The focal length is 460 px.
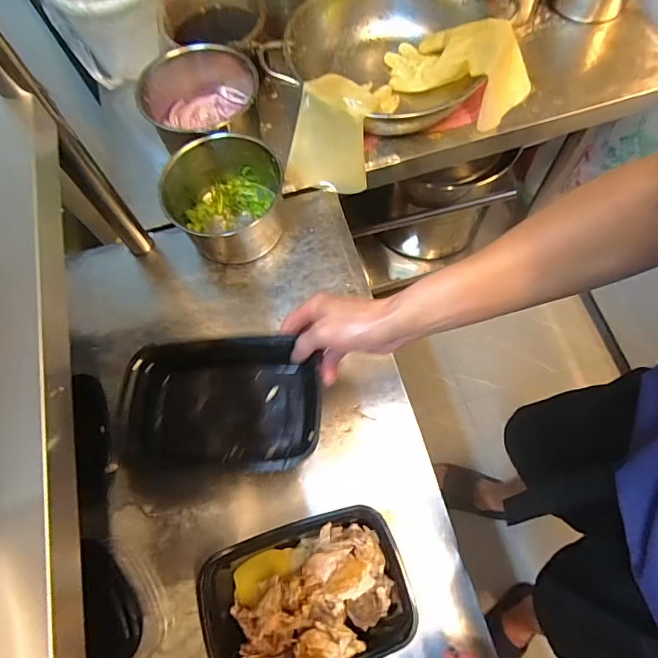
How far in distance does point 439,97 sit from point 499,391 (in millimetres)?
919

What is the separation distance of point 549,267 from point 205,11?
747 millimetres

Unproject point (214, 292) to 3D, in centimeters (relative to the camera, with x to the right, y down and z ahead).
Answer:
(-16.9, -5.4, 67.9)

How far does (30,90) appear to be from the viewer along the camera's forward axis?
0.436 metres

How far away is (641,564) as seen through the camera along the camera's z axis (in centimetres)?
35.9

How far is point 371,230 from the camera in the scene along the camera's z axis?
3.957ft

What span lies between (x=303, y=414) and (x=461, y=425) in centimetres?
103.2

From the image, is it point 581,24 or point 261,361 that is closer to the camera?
point 261,361

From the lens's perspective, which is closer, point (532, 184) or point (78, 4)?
point (78, 4)

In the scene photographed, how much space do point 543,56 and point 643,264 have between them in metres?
0.648

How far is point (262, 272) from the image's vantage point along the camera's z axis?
0.688m

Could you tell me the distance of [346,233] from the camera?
28.16 inches

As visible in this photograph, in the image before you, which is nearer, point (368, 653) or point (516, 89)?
point (368, 653)

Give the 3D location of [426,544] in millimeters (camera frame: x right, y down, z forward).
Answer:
(124, 273, 585)

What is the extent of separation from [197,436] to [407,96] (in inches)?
25.81

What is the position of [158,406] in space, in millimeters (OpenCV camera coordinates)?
(-184, 84, 499)

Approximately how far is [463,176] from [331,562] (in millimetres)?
891

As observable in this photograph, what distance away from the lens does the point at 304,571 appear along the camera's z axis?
48.7 centimetres

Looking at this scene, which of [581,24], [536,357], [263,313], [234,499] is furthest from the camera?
[536,357]

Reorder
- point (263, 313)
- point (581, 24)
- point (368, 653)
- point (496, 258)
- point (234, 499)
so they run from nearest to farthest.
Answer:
1. point (496, 258)
2. point (368, 653)
3. point (234, 499)
4. point (263, 313)
5. point (581, 24)

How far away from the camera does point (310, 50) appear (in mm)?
799

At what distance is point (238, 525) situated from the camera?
1.876ft

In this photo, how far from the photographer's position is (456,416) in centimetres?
142.4
